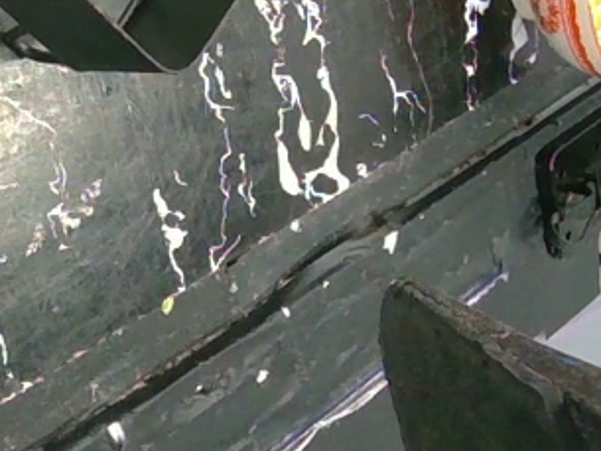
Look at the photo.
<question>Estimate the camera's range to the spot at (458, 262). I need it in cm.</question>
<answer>Around 48.0 centimeters.</answer>
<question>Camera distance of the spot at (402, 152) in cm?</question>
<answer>Around 42.8 centimeters.</answer>
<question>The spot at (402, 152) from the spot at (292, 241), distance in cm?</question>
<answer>Around 7.9 centimeters.</answer>
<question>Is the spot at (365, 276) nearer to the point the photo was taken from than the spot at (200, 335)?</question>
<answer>No.</answer>
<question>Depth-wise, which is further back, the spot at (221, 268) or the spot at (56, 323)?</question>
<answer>The spot at (221, 268).</answer>
